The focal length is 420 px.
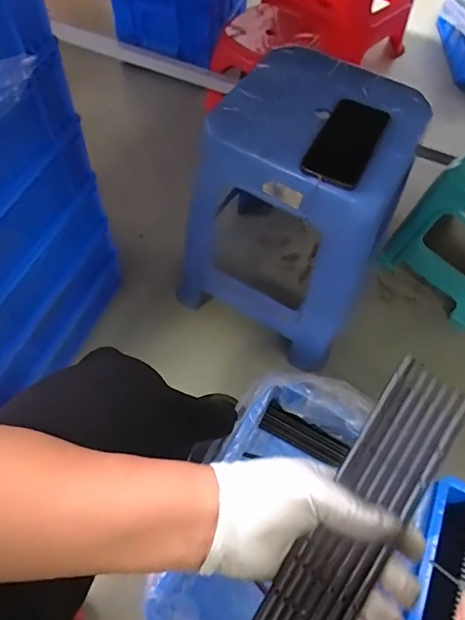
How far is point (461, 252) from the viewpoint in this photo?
1.005 meters

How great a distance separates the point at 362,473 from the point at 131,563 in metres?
0.158

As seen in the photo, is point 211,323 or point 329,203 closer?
point 329,203

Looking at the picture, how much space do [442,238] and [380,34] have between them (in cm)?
63.5

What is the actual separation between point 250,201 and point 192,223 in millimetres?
342

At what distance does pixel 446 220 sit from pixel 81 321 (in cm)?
86.1

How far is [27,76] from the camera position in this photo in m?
0.451

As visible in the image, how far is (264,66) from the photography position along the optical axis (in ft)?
2.037

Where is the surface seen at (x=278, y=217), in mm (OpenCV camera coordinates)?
(107, -216, 972)

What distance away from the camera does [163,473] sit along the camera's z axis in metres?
0.259

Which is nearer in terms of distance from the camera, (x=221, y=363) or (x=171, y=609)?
(x=171, y=609)

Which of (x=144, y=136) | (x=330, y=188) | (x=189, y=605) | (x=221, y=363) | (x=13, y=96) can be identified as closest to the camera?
(x=13, y=96)

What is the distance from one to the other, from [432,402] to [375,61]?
1492 mm

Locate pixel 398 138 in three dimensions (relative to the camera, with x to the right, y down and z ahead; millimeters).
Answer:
(225, -232, 564)

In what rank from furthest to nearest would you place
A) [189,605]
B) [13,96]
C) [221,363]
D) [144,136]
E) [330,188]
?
[144,136]
[221,363]
[189,605]
[330,188]
[13,96]

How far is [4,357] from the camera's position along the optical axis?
24.03 inches

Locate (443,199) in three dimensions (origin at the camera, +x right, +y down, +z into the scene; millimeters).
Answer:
(410, -214, 809)

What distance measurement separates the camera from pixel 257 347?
89.5cm

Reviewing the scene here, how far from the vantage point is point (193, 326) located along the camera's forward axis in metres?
0.892

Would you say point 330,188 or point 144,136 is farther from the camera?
point 144,136

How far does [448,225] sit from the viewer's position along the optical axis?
100.3 centimetres

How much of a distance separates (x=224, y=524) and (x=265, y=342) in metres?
0.677

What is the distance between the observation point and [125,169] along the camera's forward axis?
106.8 centimetres
